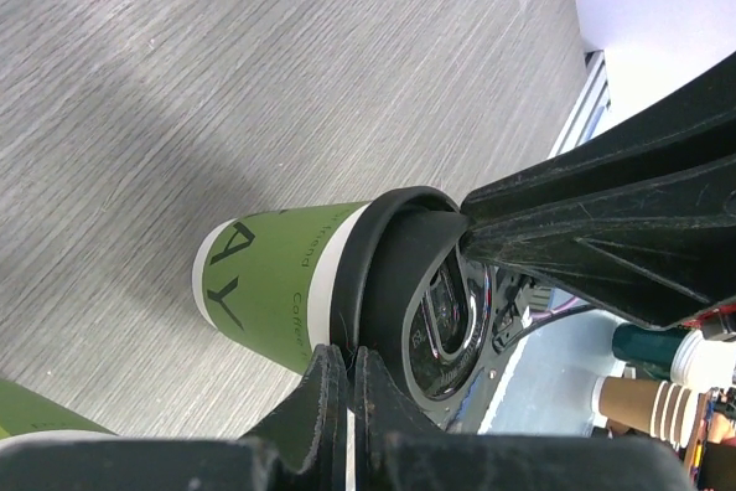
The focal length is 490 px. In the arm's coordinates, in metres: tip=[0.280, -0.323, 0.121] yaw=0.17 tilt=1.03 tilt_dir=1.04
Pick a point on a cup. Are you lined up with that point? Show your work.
Cup: pixel (276, 287)
Going straight down, the gripper lands at: (282, 338)
Gap right in the picture ≈ 0.003 m
Gap up in the picture ≈ 0.017 m
Picture right, in the arm's axes = (cos(yaw), sin(yaw)) = (cos(0.17), sin(0.17)) = (0.986, 0.169)
Picture up, in the arm's axes = (-sin(yaw), cos(yaw)) = (-0.169, 0.986)
Move = gap right × picture right + gap up × picture up = 0.003 × (0.986, 0.169) + 0.017 × (-0.169, 0.986) = (0.000, 0.017) m
Target = tip + move = (0.280, -0.323) + (0.000, 0.017) = (0.280, -0.306) m
Length of the move = √(0.000² + 0.017²) = 0.017 m
Lined up (within 0.02 m)? 0.017 < 0.02, so yes
